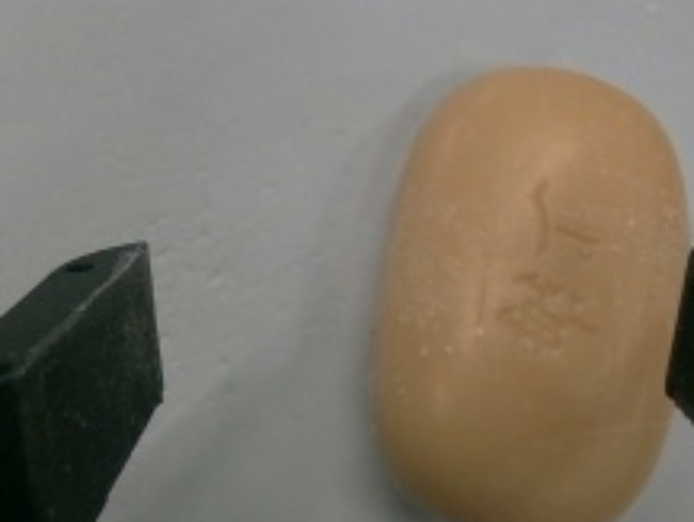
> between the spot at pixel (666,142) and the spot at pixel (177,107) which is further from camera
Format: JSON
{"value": "spot at pixel (177,107)"}
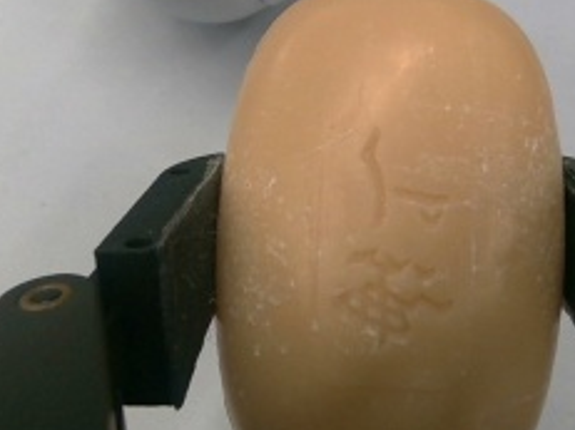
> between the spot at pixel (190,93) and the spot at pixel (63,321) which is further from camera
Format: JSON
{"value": "spot at pixel (190,93)"}
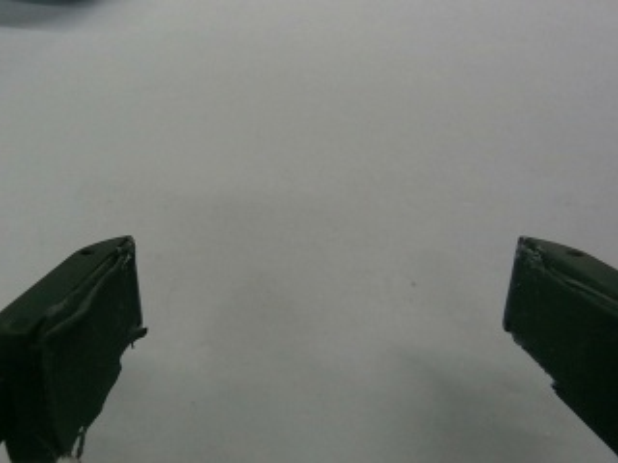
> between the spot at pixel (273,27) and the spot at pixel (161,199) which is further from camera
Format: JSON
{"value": "spot at pixel (273,27)"}
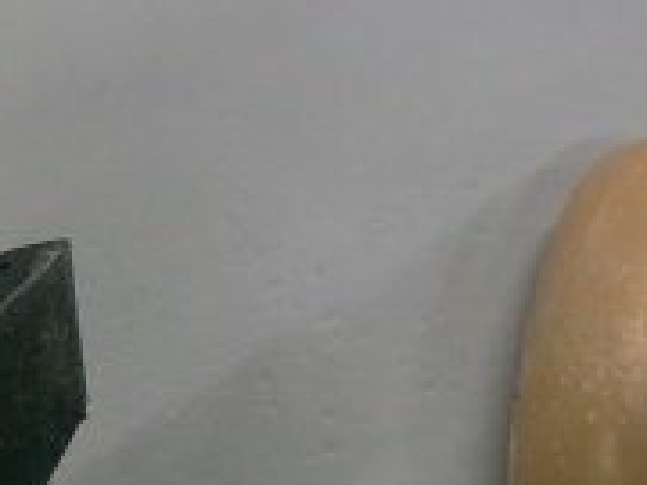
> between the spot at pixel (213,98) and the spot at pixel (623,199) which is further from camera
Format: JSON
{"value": "spot at pixel (213,98)"}
